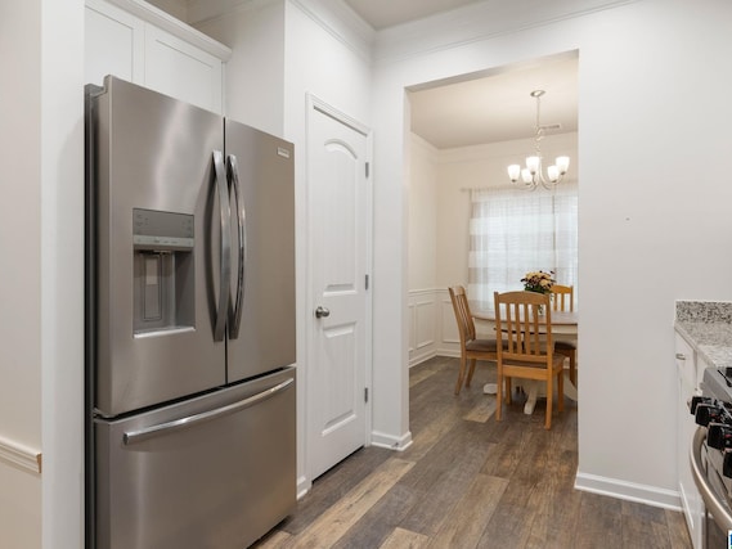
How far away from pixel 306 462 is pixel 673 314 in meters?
2.06

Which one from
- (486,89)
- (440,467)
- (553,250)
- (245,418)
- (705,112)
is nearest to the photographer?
(245,418)

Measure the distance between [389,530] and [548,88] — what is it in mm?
3798

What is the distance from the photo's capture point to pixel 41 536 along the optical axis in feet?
4.36

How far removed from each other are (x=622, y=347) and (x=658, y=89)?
1346 millimetres

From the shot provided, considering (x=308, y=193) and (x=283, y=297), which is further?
(x=308, y=193)

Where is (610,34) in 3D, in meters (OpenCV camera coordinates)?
(1.31, -1.28, 2.37)

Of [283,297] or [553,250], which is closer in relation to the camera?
[283,297]

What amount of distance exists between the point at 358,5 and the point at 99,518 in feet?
9.45

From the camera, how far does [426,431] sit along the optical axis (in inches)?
132

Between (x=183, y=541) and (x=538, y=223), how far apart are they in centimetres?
519

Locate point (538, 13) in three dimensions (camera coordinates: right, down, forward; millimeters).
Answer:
(985, -1492, 2539)

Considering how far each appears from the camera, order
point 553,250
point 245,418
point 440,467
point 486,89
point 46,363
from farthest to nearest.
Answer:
point 553,250
point 486,89
point 440,467
point 245,418
point 46,363

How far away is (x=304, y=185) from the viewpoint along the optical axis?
2.43 metres

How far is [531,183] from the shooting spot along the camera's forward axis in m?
5.31

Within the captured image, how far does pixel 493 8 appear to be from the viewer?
2658mm

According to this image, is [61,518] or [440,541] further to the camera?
[440,541]

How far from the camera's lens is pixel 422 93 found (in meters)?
4.06

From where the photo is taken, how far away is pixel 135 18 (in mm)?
2010

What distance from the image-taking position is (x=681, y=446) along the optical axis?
6.61ft

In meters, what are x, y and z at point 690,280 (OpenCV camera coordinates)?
(1.62, 0.03, 2.22)

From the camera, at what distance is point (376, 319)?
308 cm

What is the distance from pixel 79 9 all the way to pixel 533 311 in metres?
3.19
